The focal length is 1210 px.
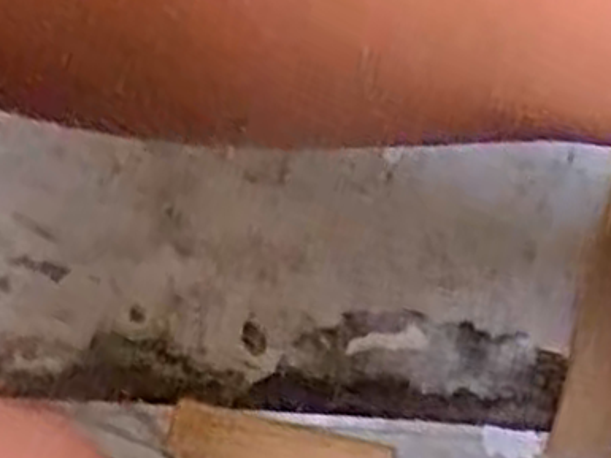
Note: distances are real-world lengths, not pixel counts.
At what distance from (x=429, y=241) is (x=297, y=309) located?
0.441ft

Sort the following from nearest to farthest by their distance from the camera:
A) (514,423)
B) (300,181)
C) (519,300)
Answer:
(300,181) → (519,300) → (514,423)

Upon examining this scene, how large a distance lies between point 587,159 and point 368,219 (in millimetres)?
163

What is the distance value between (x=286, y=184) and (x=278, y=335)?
0.177 metres

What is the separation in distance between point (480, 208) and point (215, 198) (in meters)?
0.184

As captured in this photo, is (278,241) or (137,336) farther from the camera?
(137,336)

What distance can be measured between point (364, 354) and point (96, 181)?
272mm

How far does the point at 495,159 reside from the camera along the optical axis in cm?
77.6

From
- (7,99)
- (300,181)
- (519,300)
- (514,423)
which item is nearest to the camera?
(7,99)

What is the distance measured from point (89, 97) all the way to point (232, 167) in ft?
1.538

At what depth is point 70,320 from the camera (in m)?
0.974

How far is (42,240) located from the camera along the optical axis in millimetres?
898

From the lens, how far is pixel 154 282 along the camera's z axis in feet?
3.054

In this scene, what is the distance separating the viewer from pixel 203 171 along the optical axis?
821 millimetres

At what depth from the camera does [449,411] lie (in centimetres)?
101.5

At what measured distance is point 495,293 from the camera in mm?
910

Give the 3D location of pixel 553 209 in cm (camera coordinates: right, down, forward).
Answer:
(17.1, -1.3, 82.9)

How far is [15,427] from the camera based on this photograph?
59.1 cm

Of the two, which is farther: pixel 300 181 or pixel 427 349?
pixel 427 349

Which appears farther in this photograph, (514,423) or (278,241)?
(514,423)

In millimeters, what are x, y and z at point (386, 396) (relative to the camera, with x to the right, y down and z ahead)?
(68, 141, 1008)

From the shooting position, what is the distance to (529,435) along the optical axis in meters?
1.020

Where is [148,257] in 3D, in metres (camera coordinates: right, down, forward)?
(-0.117, 0.021, 0.904)
